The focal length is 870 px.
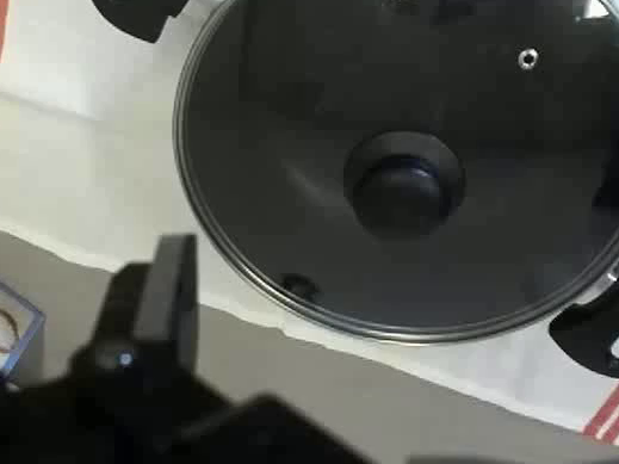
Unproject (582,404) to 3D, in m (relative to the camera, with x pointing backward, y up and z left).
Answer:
(-0.681, -0.129, -0.205)

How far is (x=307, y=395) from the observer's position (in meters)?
0.73

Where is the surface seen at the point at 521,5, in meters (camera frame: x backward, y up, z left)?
(-0.394, 0.103, -0.096)

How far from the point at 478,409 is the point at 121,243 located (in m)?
0.31

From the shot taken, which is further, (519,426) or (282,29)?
(519,426)

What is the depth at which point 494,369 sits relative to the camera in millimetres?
677

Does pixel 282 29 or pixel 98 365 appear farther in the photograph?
pixel 282 29

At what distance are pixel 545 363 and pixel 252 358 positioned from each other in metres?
0.23

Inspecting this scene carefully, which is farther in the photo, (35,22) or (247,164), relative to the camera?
(35,22)

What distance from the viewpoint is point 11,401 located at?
10.6cm

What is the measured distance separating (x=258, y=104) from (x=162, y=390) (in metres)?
0.35

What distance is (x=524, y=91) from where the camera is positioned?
1.356 ft

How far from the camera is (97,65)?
23.05 inches

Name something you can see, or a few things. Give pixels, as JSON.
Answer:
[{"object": "glass lid", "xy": [412, 161]}]

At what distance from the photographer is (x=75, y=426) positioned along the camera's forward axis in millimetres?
110

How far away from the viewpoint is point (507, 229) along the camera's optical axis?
460mm

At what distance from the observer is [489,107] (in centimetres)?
41.9

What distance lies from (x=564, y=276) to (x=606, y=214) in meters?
0.04
